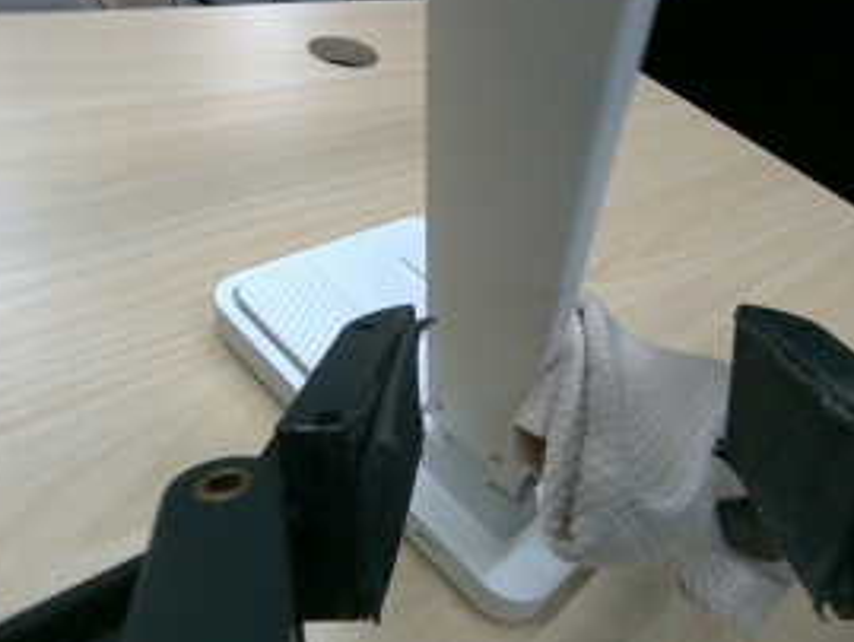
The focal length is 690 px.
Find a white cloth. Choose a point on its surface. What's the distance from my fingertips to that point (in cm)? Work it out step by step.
Where the fingertips would meet: at (577, 355), depth ≈ 11.4 cm
White cloth: at (627, 405), depth ≈ 16.0 cm
Ahead = object depth - fingertip depth = 16.0 - 11.4 = 4.6 cm
Right of the fingertips ≈ 1.5 cm
Down from the fingertips ≈ 1.5 cm
Total distance = √(ahead² + right² + down²) = √(4.6² + 1.5² + 1.5²) = 5.1 cm
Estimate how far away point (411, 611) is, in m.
0.211
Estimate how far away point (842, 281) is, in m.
0.430
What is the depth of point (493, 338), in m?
0.161
